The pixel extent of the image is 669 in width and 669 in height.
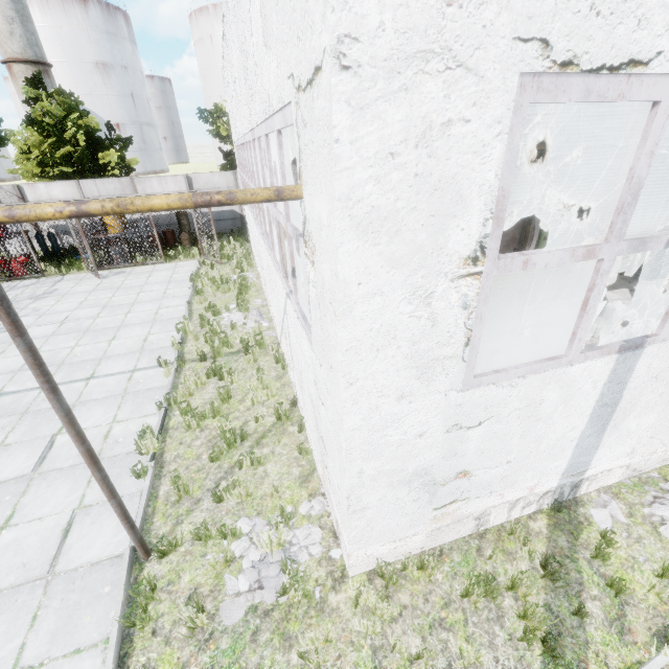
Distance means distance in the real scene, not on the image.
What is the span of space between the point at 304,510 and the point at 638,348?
15.8 feet

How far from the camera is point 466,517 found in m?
4.48

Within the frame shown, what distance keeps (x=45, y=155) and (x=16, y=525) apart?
2204 centimetres

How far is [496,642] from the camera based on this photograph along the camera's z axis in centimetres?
371

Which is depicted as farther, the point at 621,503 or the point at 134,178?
the point at 134,178

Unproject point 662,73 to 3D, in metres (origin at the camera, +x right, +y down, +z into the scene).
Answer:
(2.29, -1.83, 2.34)

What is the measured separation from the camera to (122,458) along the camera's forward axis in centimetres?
617

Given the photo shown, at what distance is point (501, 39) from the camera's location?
6.34 ft

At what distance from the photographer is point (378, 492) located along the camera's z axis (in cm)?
365

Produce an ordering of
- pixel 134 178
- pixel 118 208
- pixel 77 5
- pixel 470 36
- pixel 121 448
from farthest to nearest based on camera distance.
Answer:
1. pixel 77 5
2. pixel 134 178
3. pixel 121 448
4. pixel 118 208
5. pixel 470 36

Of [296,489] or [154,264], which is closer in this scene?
[296,489]

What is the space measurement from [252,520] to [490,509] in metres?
3.42

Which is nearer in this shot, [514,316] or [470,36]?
[470,36]

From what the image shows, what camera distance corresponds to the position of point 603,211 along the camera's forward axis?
1266 cm

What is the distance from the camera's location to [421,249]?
2.42 metres

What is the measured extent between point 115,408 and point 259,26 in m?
7.44

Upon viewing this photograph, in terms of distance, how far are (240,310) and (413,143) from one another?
9.54 m

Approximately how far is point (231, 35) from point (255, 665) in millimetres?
10720

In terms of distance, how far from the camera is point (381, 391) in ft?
9.70

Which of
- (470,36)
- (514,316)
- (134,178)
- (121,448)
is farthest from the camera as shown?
(134,178)

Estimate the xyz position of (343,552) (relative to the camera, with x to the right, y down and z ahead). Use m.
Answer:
(0.12, 2.91, 4.47)

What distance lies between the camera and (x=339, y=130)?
6.27 ft

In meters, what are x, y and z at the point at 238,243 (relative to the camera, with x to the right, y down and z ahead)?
(-5.75, -5.49, 20.09)
